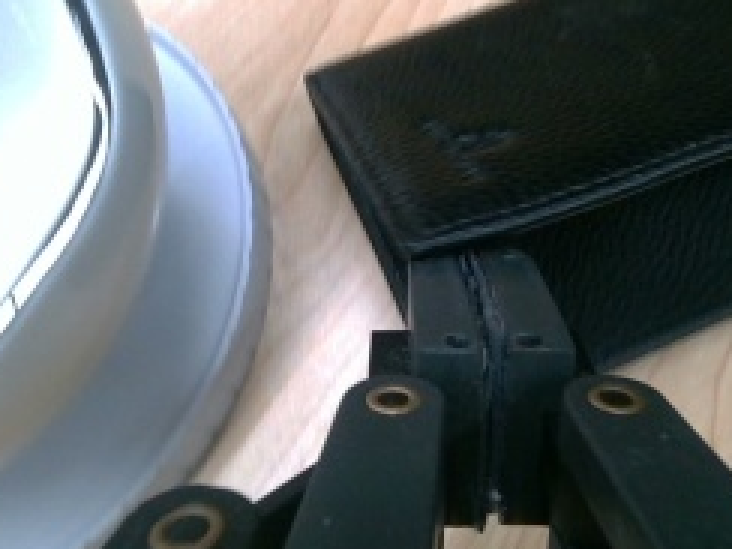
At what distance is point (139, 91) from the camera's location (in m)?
0.11

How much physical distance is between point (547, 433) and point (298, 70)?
0.14m

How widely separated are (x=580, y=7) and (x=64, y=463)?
15.9 cm

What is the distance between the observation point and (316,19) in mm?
192

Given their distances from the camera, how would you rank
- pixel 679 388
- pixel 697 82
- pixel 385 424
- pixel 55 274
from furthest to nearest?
pixel 679 388 > pixel 697 82 > pixel 55 274 > pixel 385 424

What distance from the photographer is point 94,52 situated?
10.0 cm

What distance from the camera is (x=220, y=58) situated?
7.52 inches

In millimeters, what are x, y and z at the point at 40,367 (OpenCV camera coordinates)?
(-48, 14, 98)

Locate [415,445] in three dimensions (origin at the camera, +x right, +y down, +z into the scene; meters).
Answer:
(0.005, 0.017, 0.066)

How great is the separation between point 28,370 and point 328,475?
0.06 meters

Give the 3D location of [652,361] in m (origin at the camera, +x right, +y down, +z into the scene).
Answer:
(0.064, 0.019, 0.143)

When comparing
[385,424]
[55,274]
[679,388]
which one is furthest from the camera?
[679,388]

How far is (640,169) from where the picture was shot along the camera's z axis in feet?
0.34

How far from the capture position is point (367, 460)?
0.06 m

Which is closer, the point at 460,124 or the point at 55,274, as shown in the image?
the point at 55,274

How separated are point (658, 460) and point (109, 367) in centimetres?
12.2

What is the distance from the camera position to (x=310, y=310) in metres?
0.16

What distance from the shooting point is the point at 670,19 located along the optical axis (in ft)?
0.47

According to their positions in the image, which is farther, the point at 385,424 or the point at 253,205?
the point at 253,205

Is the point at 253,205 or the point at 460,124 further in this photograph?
the point at 253,205

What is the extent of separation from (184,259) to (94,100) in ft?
0.19

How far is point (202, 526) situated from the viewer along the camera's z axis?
0.200 ft

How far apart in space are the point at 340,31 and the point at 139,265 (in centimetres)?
10.6
